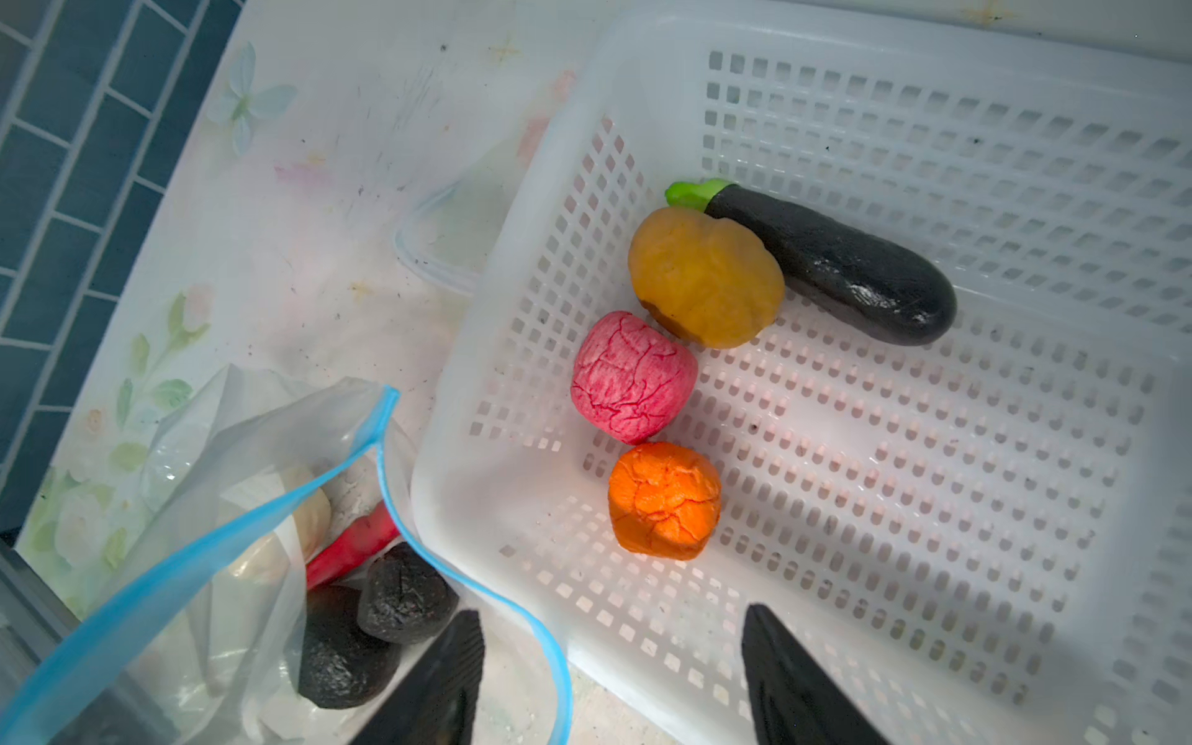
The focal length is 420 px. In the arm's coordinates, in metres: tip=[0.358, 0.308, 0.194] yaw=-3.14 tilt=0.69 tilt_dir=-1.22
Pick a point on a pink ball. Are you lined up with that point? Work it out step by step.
Pink ball: at (631, 377)
Spot straight below the gripper: (668, 539)
Gap right in the image: about -0.014 m
Gap up in the image: about 0.075 m
Image right, in the arm's axes = (cos(yaw), sin(yaw)) = (cos(-3.14), sin(-3.14)) = (-1.000, -0.002)
Image up, in the arm's axes = (-sin(yaw), cos(yaw)) = (0.002, -1.000)
Move = gap right * image right + gap up * image up = -0.014 * (-1.000, -0.002) + 0.075 * (0.002, -1.000) = (0.014, -0.075) m
New position = tip + move = (0.358, 0.308) + (0.014, -0.075) = (0.372, 0.233) m
Length of the move = sqrt(0.014^2 + (-0.075)^2) = 0.076 m
Lined up (within 0.02 m)? 0.076 >= 0.02, so no
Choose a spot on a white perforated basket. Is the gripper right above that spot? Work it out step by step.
White perforated basket: at (903, 452)
Spot straight below the gripper: (668, 539)
Gap right in the image: about 0.128 m
Gap up in the image: about 0.042 m
Image right, in the arm's axes = (cos(yaw), sin(yaw)) = (cos(-3.14), sin(-3.14)) = (-1.000, -0.002)
Image up, in the arm's axes = (-sin(yaw), cos(yaw)) = (0.002, -1.000)
Move = gap right * image right + gap up * image up = 0.128 * (-1.000, -0.002) + 0.042 * (0.002, -1.000) = (-0.128, -0.042) m
New position = tip + move = (0.358, 0.308) + (-0.128, -0.042) = (0.230, 0.266) m
Length of the move = sqrt((-0.128)^2 + (-0.042)^2) = 0.135 m
Lined up (within 0.02 m)? 0.135 >= 0.02, so no
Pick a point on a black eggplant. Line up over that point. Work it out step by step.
Black eggplant: at (837, 264)
Spot straight below the gripper: (668, 539)
Gap right in the image: about 0.089 m
Gap up in the image: about 0.129 m
Image right, in the arm's axes = (cos(yaw), sin(yaw)) = (cos(-3.14), sin(-3.14)) = (-1.000, -0.002)
Image up, in the arm's axes = (-sin(yaw), cos(yaw)) = (0.002, -1.000)
Move = gap right * image right + gap up * image up = 0.089 * (-1.000, -0.002) + 0.129 * (0.002, -1.000) = (-0.089, -0.129) m
New position = tip + move = (0.358, 0.308) + (-0.089, -0.129) = (0.269, 0.179) m
Length of the move = sqrt((-0.089)^2 + (-0.129)^2) = 0.157 m
Lined up already (within 0.02 m)? 0.157 >= 0.02, so no
